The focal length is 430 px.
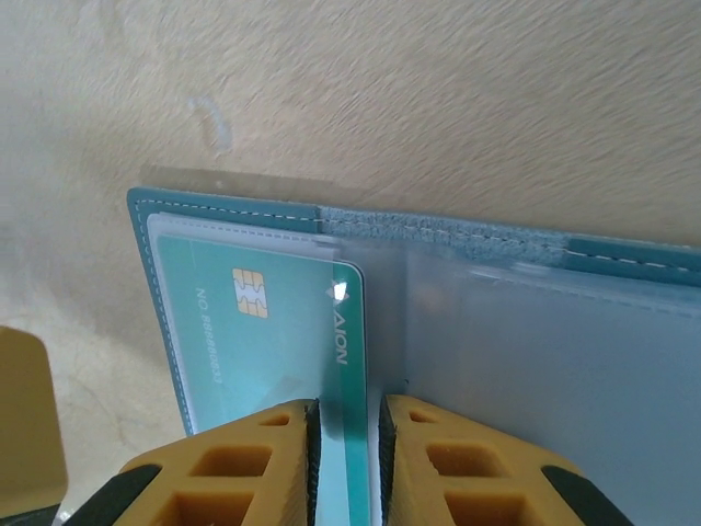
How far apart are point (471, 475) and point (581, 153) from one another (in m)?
0.054

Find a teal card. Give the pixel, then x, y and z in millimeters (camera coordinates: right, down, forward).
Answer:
[257,318], at (-21, 14, 102)

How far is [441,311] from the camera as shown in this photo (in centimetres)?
8.2

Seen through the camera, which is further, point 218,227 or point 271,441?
point 218,227

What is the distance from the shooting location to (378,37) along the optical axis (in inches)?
2.78

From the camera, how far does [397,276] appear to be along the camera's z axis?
8.4cm

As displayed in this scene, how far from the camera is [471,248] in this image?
75mm

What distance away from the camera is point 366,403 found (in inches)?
3.77

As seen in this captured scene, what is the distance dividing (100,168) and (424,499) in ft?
0.391

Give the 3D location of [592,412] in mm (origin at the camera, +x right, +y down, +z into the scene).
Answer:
(42, 26, 74)

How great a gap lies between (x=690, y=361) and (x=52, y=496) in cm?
12.7

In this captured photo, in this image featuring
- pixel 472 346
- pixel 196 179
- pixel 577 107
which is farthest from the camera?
pixel 196 179

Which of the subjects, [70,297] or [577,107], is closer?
[577,107]

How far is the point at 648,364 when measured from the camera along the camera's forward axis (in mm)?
67

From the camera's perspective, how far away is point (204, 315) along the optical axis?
0.112 metres

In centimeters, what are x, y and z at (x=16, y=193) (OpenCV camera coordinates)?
(-11.8, -2.4, 15.3)

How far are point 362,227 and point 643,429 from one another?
2.32 inches

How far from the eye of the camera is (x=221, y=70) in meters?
0.089
